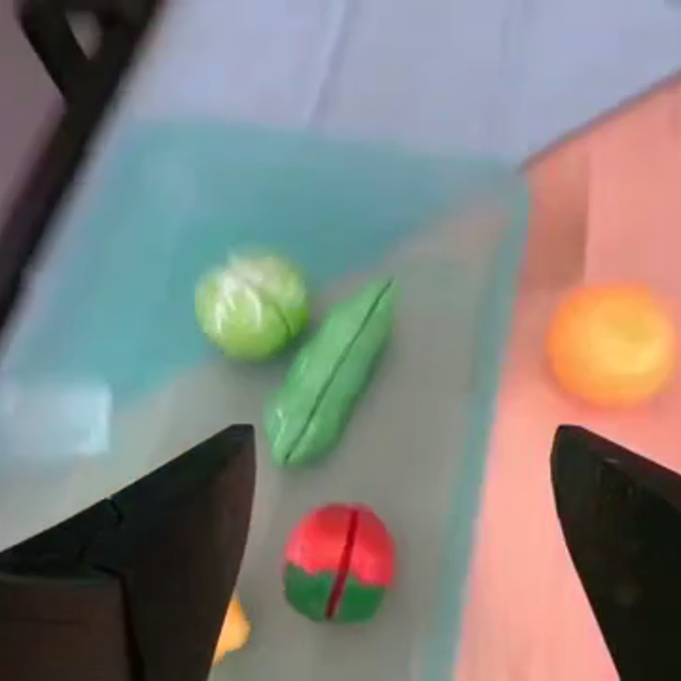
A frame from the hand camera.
To close the horizontal gap between the orange fruit located at x=613, y=339 and the gripper by moving only the orange fruit located at x=613, y=339, should it be shifted left or right? -> Left.
Trimming one side off the image so that the orange fruit located at x=613, y=339 stays in, which side goes, the left or right? -> Left.
